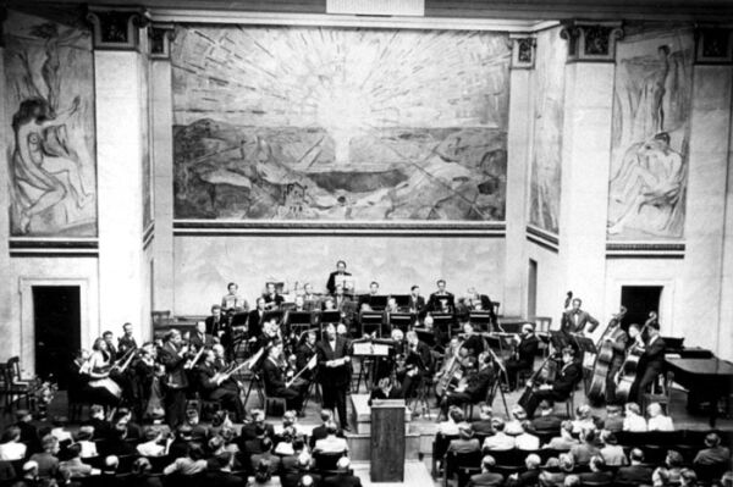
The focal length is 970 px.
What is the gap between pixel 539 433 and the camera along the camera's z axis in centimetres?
1711

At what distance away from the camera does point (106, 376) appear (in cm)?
1919

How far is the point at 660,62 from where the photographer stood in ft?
78.5

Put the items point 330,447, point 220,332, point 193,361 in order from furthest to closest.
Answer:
1. point 220,332
2. point 193,361
3. point 330,447

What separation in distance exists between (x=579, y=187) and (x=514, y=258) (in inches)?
202

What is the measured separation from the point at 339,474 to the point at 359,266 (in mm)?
14200

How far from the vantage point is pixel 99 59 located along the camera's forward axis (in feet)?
72.7

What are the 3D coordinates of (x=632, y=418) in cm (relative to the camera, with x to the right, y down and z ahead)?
(471, 310, 1720)

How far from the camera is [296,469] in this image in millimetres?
15078

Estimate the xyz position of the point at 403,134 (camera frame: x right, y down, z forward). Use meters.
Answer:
(1.09, -3.19, 28.41)

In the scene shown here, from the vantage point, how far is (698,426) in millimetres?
19703

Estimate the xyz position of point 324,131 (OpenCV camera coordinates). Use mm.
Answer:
(-1225, -3268, 28188)

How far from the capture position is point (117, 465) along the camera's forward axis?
48.0ft

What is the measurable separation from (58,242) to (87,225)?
2.53 ft

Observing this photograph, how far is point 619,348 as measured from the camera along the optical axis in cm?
2073

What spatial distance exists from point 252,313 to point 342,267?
13.7ft

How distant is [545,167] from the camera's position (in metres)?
26.7

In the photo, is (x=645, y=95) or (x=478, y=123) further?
(x=478, y=123)

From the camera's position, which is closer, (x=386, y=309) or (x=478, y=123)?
(x=386, y=309)

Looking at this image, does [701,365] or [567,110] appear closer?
[701,365]

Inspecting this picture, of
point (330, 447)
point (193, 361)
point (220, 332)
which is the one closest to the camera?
point (330, 447)

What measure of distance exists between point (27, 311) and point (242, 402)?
5.87 m

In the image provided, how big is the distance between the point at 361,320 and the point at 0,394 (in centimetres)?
817
